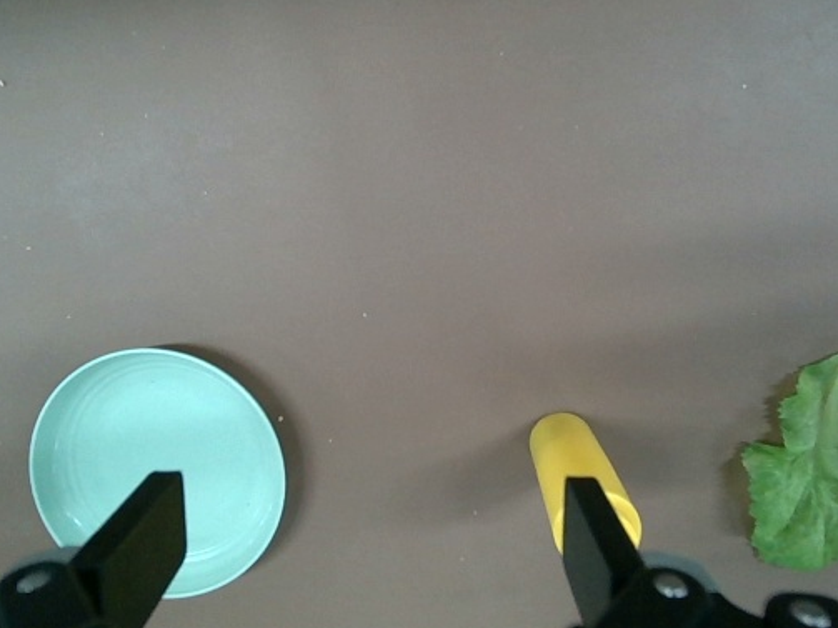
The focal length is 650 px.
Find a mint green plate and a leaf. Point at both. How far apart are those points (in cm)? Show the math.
Mint green plate: pixel (145, 410), depth ~ 49.7 cm
Leaf: pixel (827, 502), depth ~ 47.3 cm
Difference across the image ~ 51.8 cm
Depth difference = 49.7 - 47.3 = 2.4 cm
Straight-line distance = sqrt(difference across the image**2 + depth difference**2) = sqrt(51.8**2 + 2.4**2) = 51.9 cm
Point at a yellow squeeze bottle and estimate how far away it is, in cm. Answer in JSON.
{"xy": [563, 445], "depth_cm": 42.6}
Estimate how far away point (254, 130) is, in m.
0.48
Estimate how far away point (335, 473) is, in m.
0.50
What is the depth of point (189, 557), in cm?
50.7
